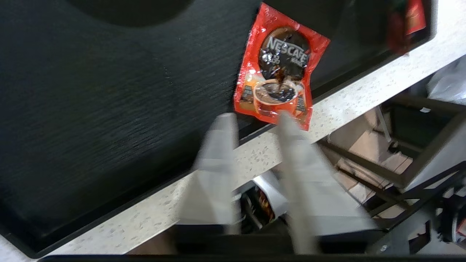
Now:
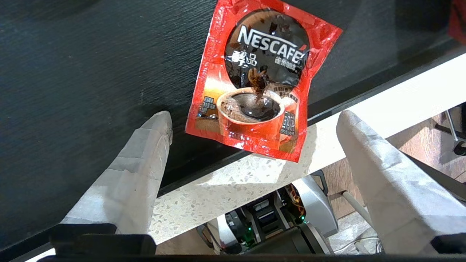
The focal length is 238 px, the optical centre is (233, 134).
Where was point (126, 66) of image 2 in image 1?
[188, 68]
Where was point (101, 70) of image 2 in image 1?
[172, 70]
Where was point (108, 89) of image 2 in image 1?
[174, 84]
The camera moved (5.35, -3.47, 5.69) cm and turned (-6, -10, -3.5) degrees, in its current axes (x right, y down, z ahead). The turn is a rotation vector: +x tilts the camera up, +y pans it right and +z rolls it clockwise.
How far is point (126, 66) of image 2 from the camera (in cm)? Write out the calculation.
In image 1: (188, 68)
Lens distortion: small
With the camera's turn undone = (188, 68) rotated by (6, 10, 3.5) degrees = (234, 40)
Parallax in x = 234 - 126 = 108 px
Pixels from centre = 234 - 233 = 1 px
Depth = (focal length × move right - pixels from centre × move ahead) / parallax = (238 × 5.35 - 1 × 5.69) / 108 = (1273.3 - 5.69) / 108 = 1267.61 / 108 = 11.7 cm
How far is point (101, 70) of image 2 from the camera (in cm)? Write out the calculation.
In image 1: (172, 70)
Lens distortion: small
With the camera's turn undone = (172, 70) rotated by (6, 10, 3.5) degrees = (218, 42)
Parallax in x = 218 - 101 = 117 px
Pixels from centre = 218 - 233 = -15 px
Depth = (focal length × move right - pixels from centre × move ahead) / parallax = (238 × 5.35 - (-15) × 5.69) / 117 = (1273.3 - (-85.35)) / 117 = 1358.65 / 117 = 11.6 cm
